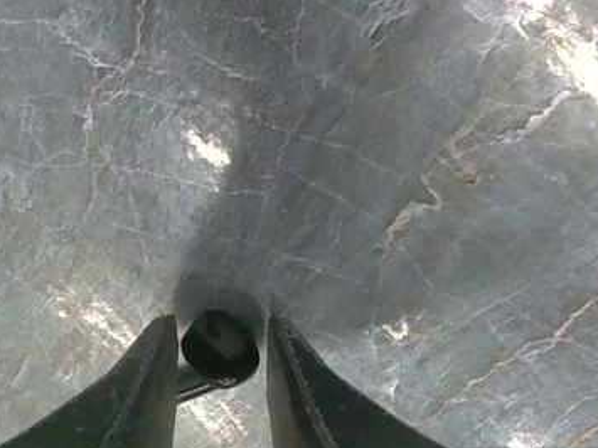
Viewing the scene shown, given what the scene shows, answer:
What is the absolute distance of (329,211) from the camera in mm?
138

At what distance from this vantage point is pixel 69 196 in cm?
14.3

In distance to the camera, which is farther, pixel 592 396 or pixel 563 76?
pixel 592 396

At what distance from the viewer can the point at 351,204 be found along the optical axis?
0.136 m

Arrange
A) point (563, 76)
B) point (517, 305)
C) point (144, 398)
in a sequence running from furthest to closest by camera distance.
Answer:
point (517, 305) → point (563, 76) → point (144, 398)

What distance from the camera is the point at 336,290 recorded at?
145 mm

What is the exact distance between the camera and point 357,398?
0.097 metres

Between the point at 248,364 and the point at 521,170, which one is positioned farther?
the point at 248,364

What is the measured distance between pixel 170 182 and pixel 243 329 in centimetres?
3.8

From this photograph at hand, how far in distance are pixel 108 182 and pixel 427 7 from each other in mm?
73

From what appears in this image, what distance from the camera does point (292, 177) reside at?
135mm

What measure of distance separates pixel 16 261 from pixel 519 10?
0.393 feet

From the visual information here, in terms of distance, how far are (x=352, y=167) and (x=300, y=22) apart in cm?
3.0

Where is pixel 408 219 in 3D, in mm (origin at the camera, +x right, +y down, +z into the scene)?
(22, -1, 136)

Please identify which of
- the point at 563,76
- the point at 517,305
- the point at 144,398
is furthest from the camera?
the point at 517,305

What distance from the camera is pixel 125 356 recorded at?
0.374 feet

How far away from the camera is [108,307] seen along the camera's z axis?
6.07 inches

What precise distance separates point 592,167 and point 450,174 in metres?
0.025

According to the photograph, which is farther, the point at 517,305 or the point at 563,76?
the point at 517,305

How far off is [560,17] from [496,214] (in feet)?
0.123

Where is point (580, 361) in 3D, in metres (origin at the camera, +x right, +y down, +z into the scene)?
(0.060, 0.029, 0.146)

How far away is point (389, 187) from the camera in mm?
134

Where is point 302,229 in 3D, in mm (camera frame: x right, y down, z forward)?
(0, 1, 140)
